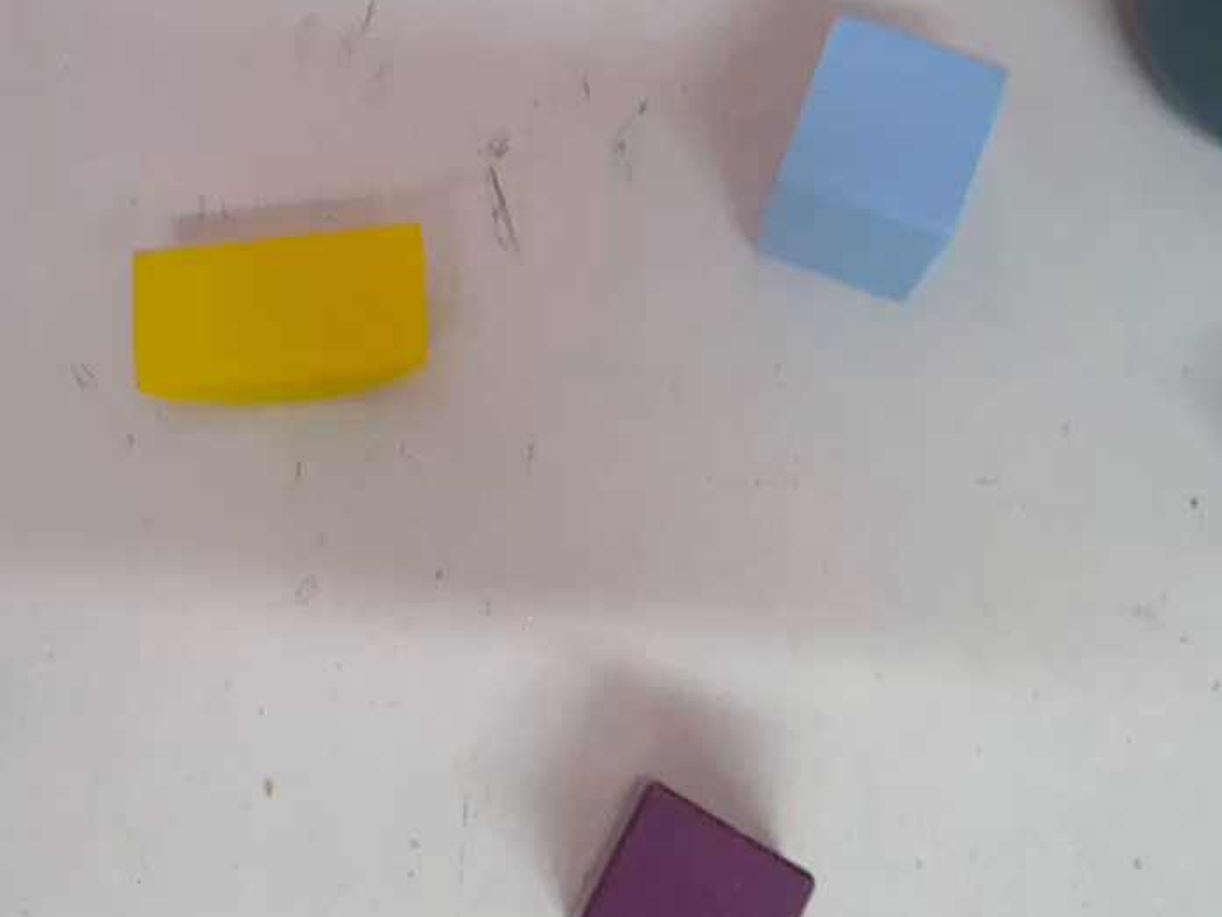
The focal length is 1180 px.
From the camera's viewpoint, on which side of the yellow cube seen at [273, 320] is the light blue cube seen at [892, 130] located: right or left?
(A) left
(B) right
Answer: B
Which direction should the light blue cube seen at [892, 130] be nudged, right or left, to bring it sideways toward the purple cube seen at [694, 907] in the picture?
(A) right
(B) left
Answer: B
If someone looked at this image through the back of the sheet, on which side of the purple cube seen at [694, 907] would they see the yellow cube seen at [273, 320], right or left?
(A) left
(B) right
Answer: B
